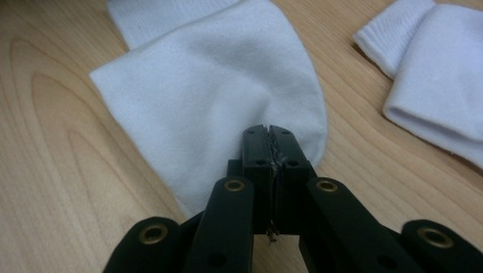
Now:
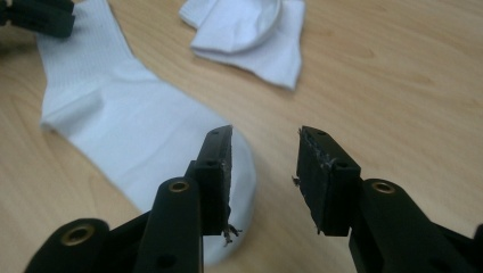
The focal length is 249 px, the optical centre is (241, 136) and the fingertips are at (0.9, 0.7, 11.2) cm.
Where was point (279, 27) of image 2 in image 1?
out of view
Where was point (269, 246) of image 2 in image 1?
out of view
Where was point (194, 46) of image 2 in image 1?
[398, 106]
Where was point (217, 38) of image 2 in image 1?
[443, 103]
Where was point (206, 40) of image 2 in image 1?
[424, 103]
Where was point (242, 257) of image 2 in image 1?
out of view
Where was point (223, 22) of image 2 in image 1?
[441, 71]
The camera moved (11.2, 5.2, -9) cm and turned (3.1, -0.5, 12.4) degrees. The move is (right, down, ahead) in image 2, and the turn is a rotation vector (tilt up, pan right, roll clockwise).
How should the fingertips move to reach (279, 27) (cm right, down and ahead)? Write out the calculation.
In image 1: out of view, so can't triangulate
Depth ≈ 20.9 cm
Right of the camera = (x − centre x) × depth ÷ focal length = (279 − 241) × 20.9 ÷ 249 = 3.2 cm
Down from the camera = (y − centre y) × depth ÷ focal length = (27 − 136) × 20.9 ÷ 249 = -9.1 cm
From the fingertips = (right, down, depth) − fingertips = (3.2, -9.1, 20.9) − (0.9, 0.7, 11.2) = (2.3, -9.8, 9.7) cm
Between the fingers? no
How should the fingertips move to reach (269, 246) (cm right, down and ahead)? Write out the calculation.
In image 1: out of view, so can't triangulate
Depth ≈ 14.6 cm
Right of the camera = (x − centre x) × depth ÷ focal length = (269 − 241) × 14.6 ÷ 249 = 1.6 cm
Down from the camera = (y − centre y) × depth ÷ focal length = (246 − 136) × 14.6 ÷ 249 = 6.4 cm
From the fingertips = (right, down, depth) − fingertips = (1.6, 6.4, 14.6) − (0.9, 0.7, 11.2) = (0.7, 5.7, 3.4) cm
Between the fingers? no
